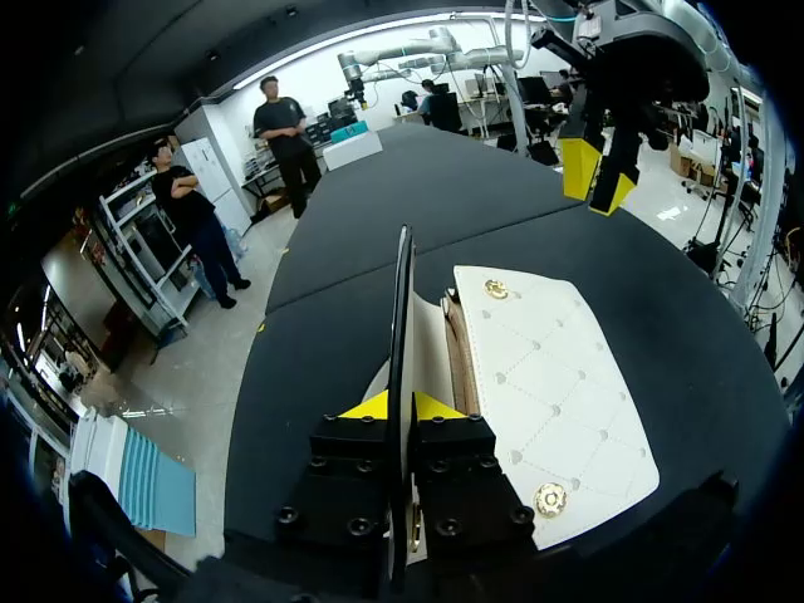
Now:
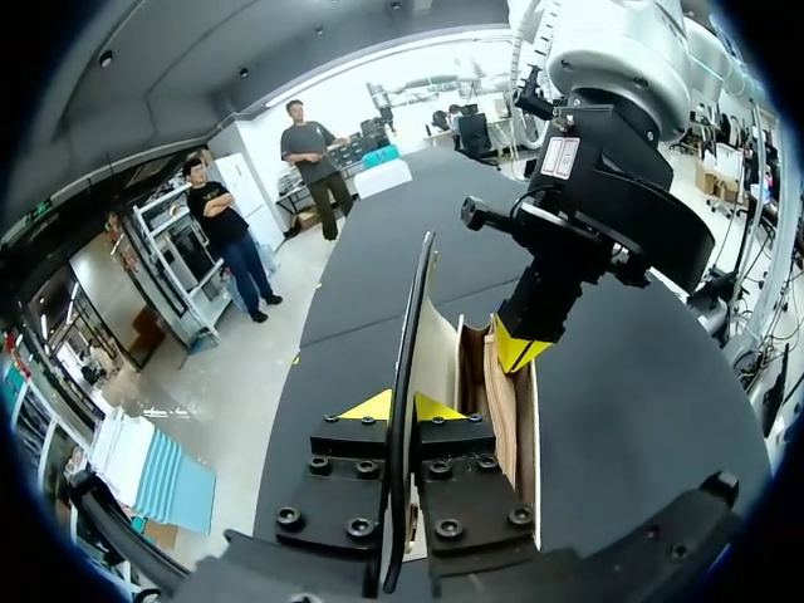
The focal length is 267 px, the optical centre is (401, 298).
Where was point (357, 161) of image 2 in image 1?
[325, 141]
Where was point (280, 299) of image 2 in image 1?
[248, 283]
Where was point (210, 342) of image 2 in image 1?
[180, 333]
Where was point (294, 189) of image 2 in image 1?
[261, 172]
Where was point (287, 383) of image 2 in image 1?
[251, 355]
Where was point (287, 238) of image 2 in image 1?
[253, 222]
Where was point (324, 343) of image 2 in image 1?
[292, 306]
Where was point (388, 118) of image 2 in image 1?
[359, 91]
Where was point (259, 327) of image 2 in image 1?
[228, 313]
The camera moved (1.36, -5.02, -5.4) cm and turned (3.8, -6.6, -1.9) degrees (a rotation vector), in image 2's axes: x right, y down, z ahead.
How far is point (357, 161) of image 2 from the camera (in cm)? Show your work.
In image 1: (325, 141)
Lens distortion: too large to triangulate
Estimated depth ≈ 454.7 cm
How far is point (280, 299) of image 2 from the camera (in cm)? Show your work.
In image 1: (248, 283)
Lens distortion: too large to triangulate
Estimated depth ≈ 285.2 cm
